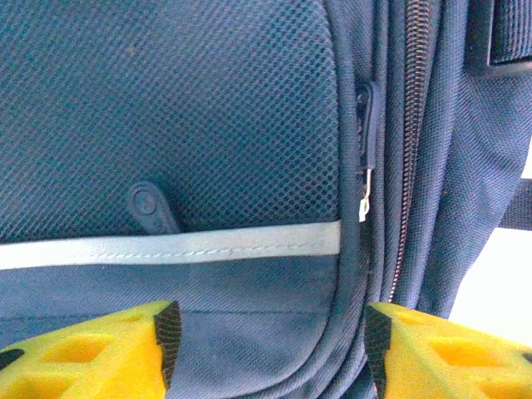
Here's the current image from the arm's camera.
> Which side of the dark strap at (518, 216), right or left from the camera's view, is farther from the side zipper at (421, 22) for a hand to reach in? Format: JSON
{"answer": "right"}
> Which way, right or left in the camera view, would the side zipper at (421, 22) need to slide to close the horizontal gap with the dark strap at (518, 216)? Format: JSON
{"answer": "right"}
> Suppose the photo is turned upside down. Does the side zipper at (421, 22) end up nearer the bottom than the dark strap at (518, 216)? Format: JSON
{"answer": "yes"}
> Suppose the side zipper at (421, 22) and the dark strap at (518, 216) were aligned directly in front of the lens, one behind the other. Which would be hidden, the side zipper at (421, 22) or the dark strap at (518, 216)? Format: JSON
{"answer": "the dark strap"}
> If the camera faces along -z, as in OpenGL, which would have the smaller z coordinate, the dark strap at (518, 216) or the side zipper at (421, 22)? Format: JSON
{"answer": "the dark strap"}
